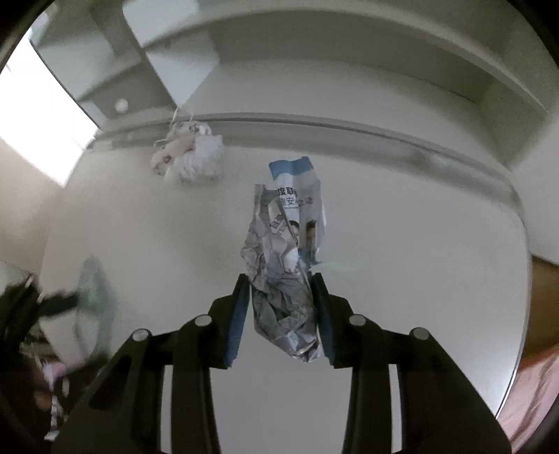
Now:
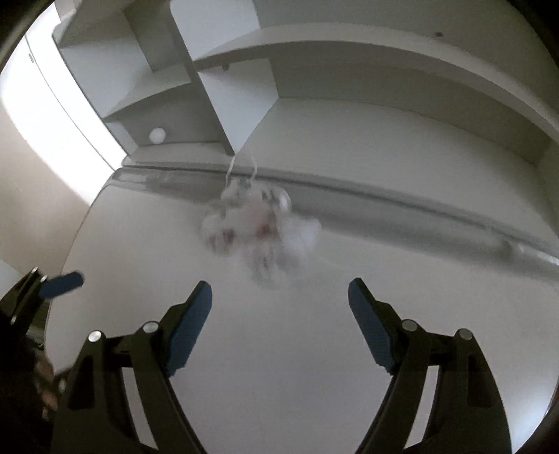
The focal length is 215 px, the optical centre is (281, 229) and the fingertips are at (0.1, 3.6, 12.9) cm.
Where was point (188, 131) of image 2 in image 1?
[146, 99]
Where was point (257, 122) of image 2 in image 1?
[199, 83]
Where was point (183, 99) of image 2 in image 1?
[140, 75]
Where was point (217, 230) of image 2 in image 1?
[160, 158]
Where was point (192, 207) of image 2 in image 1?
[147, 150]
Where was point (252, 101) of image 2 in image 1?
[194, 68]
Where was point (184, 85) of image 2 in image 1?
[139, 62]
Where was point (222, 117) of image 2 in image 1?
[167, 83]
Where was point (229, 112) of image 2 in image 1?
[173, 79]
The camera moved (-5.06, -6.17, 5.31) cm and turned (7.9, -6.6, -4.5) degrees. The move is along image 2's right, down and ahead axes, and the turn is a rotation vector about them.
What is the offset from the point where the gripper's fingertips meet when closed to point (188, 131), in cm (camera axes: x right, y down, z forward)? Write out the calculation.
Same point in image 1: (146, 99)
Lens distortion: too large to triangulate
Depth by eye ≈ 25.2 cm
Right of the camera ≈ -12.6 cm
Down from the camera ≈ -13.4 cm
From the fingertips = (right, down, depth) - fingertips = (-12.6, -13.4, 25.2) - (0.1, 3.6, 12.9) = (-12.7, -17.0, 12.3) cm
Is that point where the fingertips would close? no
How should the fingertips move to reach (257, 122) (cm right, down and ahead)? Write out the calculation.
Same point in image 1: (199, 83)
Lens distortion: too large to triangulate
Depth by eye ≈ 25.7 cm
Right of the camera ≈ -3.1 cm
Down from the camera ≈ -14.1 cm
From the fingertips = (right, down, depth) - fingertips = (-3.1, -14.1, 25.7) - (0.1, 3.6, 12.9) = (-3.2, -17.7, 12.8) cm
Is that point where the fingertips would close? no
